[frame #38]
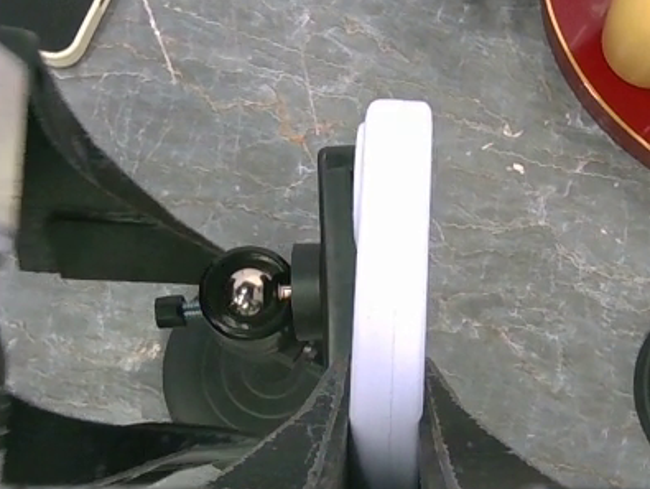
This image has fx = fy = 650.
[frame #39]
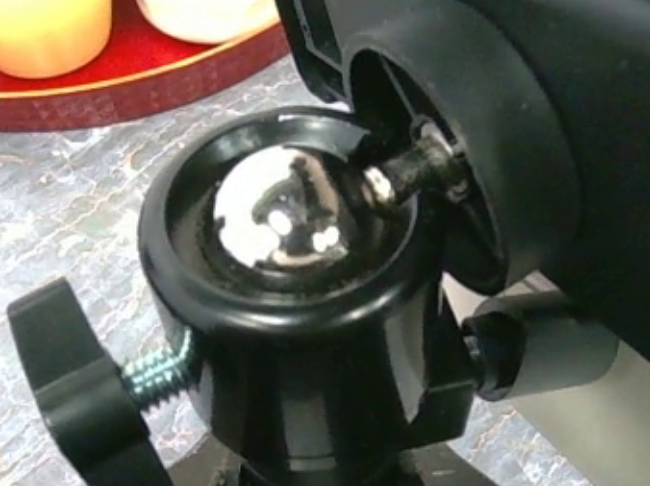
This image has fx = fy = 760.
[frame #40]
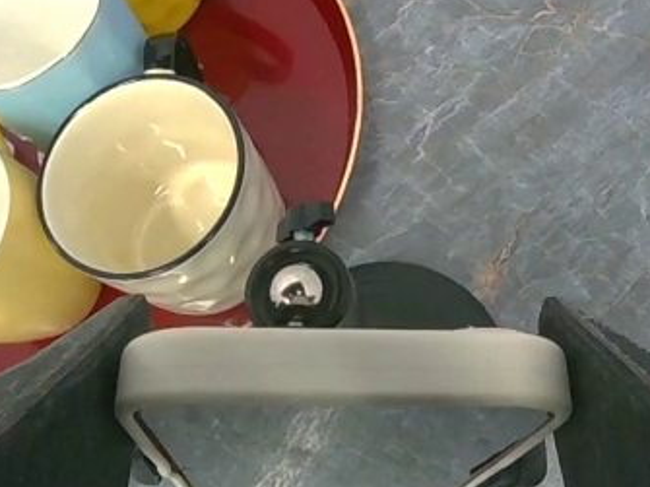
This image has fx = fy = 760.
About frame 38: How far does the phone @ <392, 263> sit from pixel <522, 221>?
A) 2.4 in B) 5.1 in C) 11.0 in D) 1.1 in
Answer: C) 11.0 in
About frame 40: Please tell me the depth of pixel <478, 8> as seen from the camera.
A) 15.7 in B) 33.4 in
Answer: A) 15.7 in
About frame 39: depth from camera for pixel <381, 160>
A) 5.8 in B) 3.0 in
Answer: B) 3.0 in
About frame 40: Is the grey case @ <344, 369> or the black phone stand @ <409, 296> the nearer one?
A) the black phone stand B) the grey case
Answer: B) the grey case
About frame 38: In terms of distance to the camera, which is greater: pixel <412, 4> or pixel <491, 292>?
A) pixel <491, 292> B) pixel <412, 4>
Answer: B) pixel <412, 4>
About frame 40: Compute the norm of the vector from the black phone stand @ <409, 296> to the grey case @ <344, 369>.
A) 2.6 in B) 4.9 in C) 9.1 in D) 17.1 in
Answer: C) 9.1 in
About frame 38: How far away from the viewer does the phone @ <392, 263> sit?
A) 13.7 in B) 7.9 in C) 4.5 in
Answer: C) 4.5 in
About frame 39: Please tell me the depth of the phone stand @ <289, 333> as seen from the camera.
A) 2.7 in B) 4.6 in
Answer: A) 2.7 in
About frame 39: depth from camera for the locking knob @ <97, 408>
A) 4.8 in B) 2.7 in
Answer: B) 2.7 in
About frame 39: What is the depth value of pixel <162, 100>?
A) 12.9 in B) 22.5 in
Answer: A) 12.9 in
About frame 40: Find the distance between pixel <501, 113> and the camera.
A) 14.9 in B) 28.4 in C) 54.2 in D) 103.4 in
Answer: A) 14.9 in
